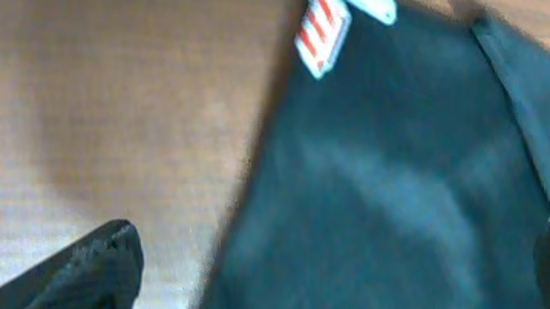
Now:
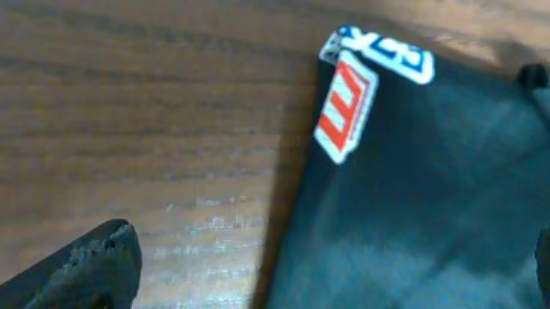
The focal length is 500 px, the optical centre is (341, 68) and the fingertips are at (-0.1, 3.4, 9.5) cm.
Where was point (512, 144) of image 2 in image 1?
[461, 80]
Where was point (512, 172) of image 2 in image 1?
[459, 102]
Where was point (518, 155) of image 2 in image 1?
[465, 89]
